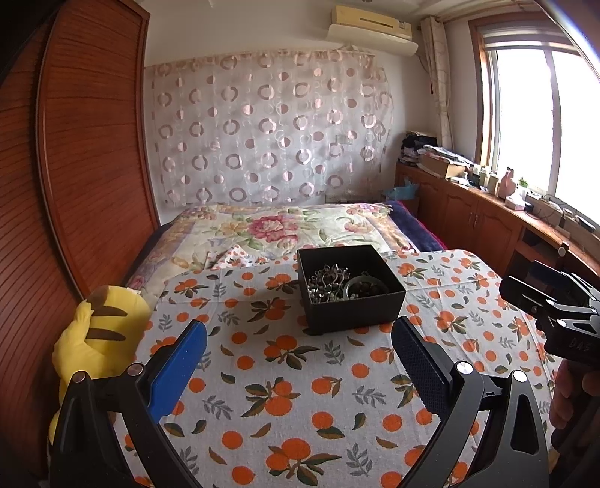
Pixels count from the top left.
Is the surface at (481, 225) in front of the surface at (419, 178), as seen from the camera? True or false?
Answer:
true
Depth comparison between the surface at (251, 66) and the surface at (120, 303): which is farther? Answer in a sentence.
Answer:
Given the surface at (251, 66) and the surface at (120, 303), the farther one from the lens is the surface at (251, 66).
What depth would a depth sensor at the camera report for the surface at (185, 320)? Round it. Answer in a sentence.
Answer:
Measured from the camera, the surface at (185, 320) is 0.3 m away.
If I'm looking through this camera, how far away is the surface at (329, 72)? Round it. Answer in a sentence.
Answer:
The distance from the camera to the surface at (329, 72) is 1.6 m.
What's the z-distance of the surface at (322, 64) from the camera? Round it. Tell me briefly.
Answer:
The depth at the surface at (322, 64) is 1.5 m.
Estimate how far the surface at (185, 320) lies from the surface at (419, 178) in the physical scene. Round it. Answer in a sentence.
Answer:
Taking depth into account, the surface at (419, 178) and the surface at (185, 320) are 2.1 m apart.
